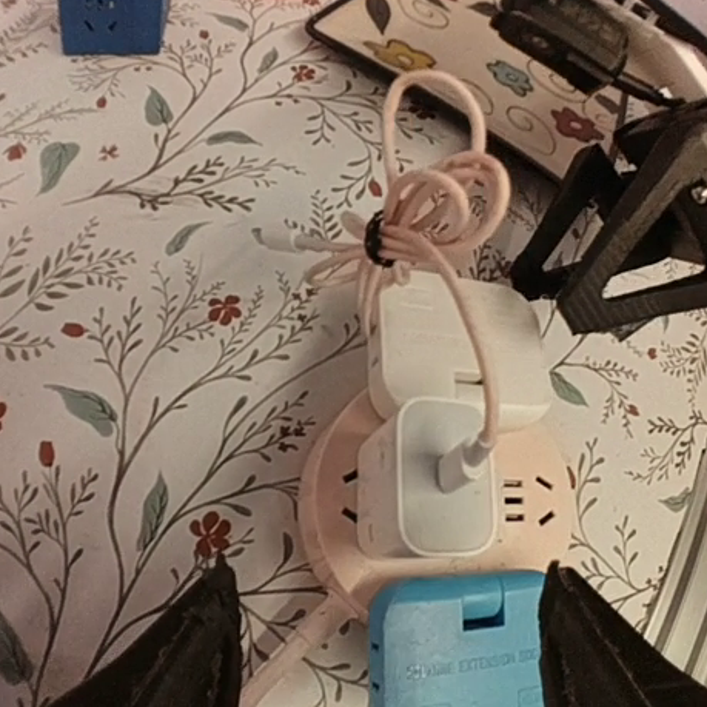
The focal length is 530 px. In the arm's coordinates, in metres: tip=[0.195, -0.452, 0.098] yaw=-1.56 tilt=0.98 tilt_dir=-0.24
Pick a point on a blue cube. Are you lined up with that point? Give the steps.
Blue cube: at (111, 6)
Going straight down, the gripper lands at: (304, 589)
Offset right in the picture ~ -0.137 m
Offset up in the picture ~ 0.251 m
Picture right, in the arm's axes = (cos(yaw), sin(yaw)) = (cos(-1.56), sin(-1.56)) = (0.011, -1.000)
Picture up, in the arm's axes = (-sin(yaw), cos(yaw)) = (1.000, 0.011)
Move = offset right * picture right + offset up * picture up = -0.137 * (0.011, -1.000) + 0.251 * (1.000, 0.011) = (0.249, 0.140) m
Goal = tip + move = (0.195, -0.452) + (0.249, 0.140) = (0.444, -0.312) m
Distance to move = sqrt(0.249**2 + 0.140**2) = 0.286 m
Lined up (within 0.02 m)? 0.286 >= 0.02, so no
